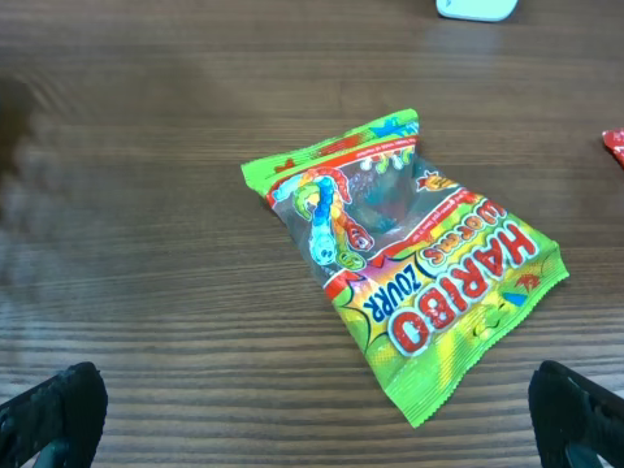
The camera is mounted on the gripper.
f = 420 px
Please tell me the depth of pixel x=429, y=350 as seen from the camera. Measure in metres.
Close to 0.227 meters.
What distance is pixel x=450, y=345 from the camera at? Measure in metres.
Approximately 0.230 meters.
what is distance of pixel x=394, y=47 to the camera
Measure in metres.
Estimated at 0.416 meters.
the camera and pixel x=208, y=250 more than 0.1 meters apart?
yes
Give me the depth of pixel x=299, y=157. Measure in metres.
About 0.278 meters.
